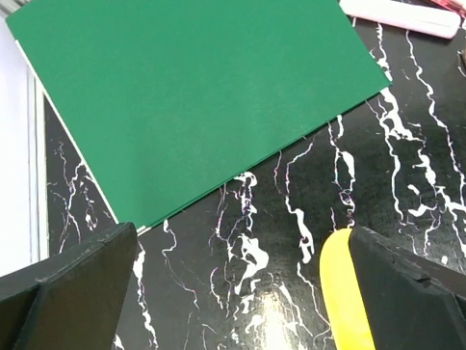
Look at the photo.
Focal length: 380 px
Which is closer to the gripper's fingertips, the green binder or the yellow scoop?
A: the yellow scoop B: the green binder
A
